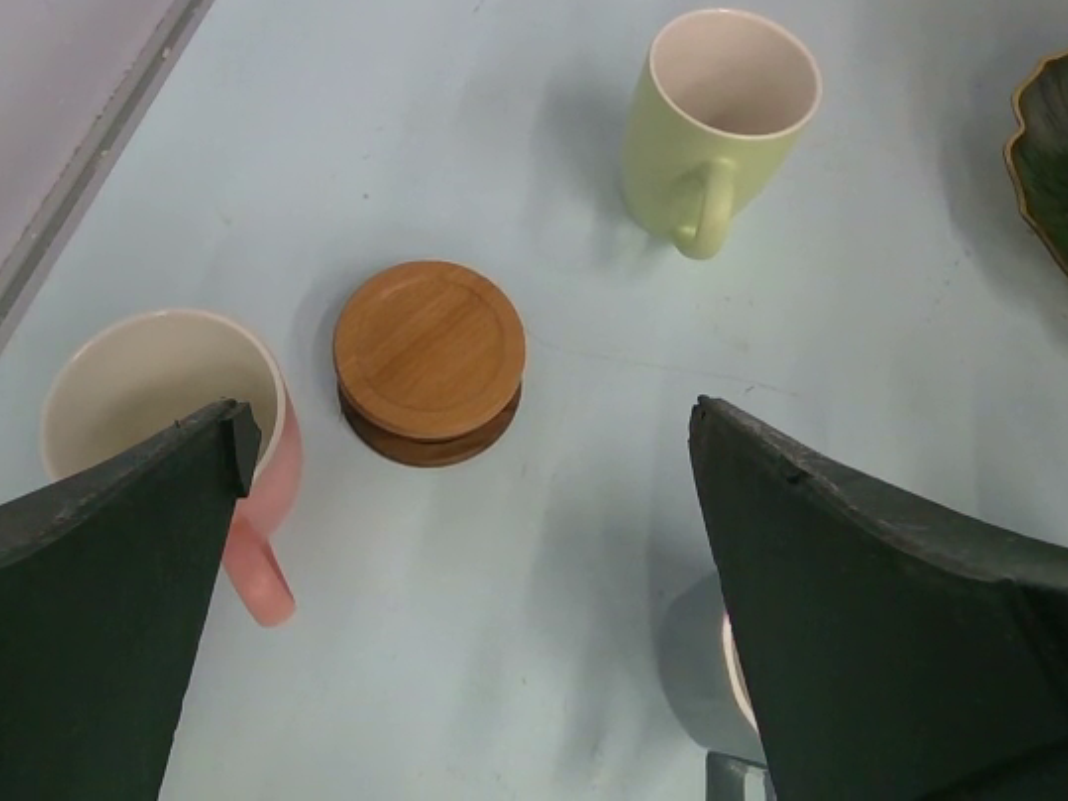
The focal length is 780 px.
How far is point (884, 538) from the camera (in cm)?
8.1
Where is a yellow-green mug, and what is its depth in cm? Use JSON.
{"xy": [730, 82], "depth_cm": 39.3}
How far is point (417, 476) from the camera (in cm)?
36.6
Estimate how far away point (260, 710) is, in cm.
31.9
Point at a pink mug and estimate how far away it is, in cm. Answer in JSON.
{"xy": [157, 365], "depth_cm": 29.7}
